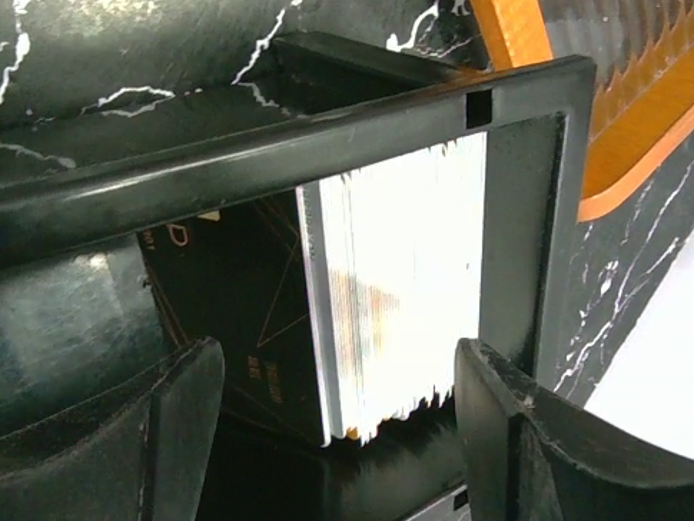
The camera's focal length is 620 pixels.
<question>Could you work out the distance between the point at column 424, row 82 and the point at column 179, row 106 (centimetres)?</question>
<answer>6</answer>
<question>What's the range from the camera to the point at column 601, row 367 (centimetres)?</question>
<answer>36</answer>
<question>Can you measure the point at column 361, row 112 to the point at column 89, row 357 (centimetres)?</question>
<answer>12</answer>
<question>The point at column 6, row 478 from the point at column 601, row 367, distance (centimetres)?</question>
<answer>35</answer>
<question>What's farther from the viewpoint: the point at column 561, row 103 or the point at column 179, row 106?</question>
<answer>point at column 179, row 106</answer>
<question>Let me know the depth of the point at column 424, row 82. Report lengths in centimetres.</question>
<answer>13</answer>
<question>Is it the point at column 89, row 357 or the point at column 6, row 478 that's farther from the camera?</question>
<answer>point at column 89, row 357</answer>
